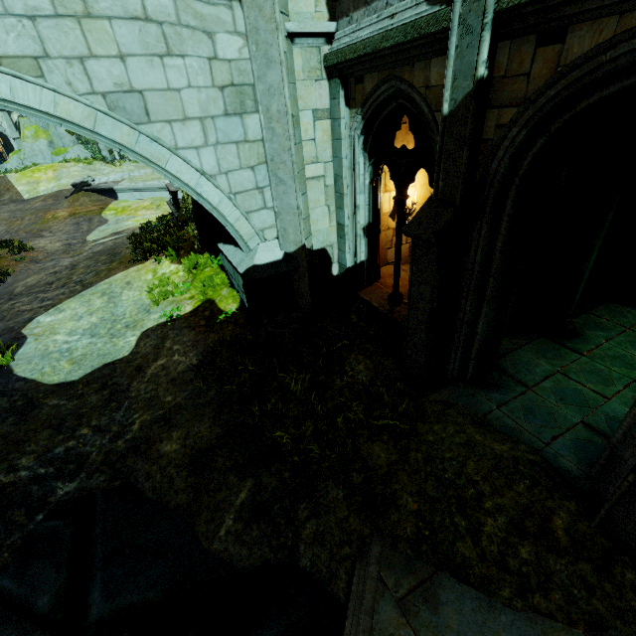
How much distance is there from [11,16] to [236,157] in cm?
319

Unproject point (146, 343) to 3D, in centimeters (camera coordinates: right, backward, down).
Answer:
(-428, -794, 63)

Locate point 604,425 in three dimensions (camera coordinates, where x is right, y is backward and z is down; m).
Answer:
(4.35, -4.82, 1.64)

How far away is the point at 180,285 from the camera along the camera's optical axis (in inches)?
377

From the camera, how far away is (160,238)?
11.7 m

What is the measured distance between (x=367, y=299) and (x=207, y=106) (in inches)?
188

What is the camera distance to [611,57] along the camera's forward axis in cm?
271

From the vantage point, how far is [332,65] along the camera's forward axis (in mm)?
5578

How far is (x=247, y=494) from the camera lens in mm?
4816

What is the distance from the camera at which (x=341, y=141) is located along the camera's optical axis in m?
6.21

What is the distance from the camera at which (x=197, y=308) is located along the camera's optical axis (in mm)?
8586

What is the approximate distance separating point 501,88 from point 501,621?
5.67m

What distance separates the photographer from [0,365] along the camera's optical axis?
7.49m

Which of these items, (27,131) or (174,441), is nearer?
(174,441)

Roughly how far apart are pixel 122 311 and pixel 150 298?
3.16 feet

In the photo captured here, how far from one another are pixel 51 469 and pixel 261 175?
6.49 meters

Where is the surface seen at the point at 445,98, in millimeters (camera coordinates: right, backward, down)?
(1536, -3826, -2636)

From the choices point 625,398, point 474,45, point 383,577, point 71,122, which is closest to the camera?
point 474,45

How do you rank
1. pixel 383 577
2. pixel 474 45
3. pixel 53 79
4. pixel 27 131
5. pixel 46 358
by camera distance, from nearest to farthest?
pixel 474 45
pixel 383 577
pixel 53 79
pixel 46 358
pixel 27 131

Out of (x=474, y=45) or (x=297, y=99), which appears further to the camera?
(x=297, y=99)

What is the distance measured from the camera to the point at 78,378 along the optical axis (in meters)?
7.23

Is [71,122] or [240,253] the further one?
[240,253]

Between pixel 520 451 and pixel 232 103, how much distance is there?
7250mm
